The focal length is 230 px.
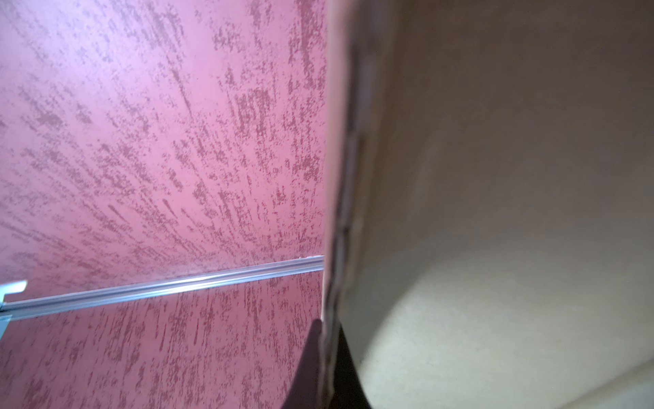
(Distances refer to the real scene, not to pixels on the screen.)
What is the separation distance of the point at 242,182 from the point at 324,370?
404mm

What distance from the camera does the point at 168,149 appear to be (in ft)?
1.129

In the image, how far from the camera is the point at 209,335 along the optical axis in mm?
661

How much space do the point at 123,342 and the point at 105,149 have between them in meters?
0.591

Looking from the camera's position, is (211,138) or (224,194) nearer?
(211,138)

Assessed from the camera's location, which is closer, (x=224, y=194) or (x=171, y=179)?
(x=171, y=179)

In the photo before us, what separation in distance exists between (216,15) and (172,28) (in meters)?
0.047

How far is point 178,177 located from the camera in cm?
39.1

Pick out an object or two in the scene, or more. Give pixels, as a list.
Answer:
- cardboard (496,177)

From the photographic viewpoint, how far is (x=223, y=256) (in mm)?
654

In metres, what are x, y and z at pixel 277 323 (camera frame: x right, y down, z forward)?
(-0.137, 0.351, 0.691)

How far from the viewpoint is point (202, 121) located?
1.056 feet

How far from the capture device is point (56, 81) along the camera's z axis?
0.250m

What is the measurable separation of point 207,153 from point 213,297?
20.73 inches

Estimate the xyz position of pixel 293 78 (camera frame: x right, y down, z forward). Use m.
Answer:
(-0.039, -0.148, 0.303)

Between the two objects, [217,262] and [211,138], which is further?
[217,262]

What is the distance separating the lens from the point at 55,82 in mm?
251

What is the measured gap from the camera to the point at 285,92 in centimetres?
31.5
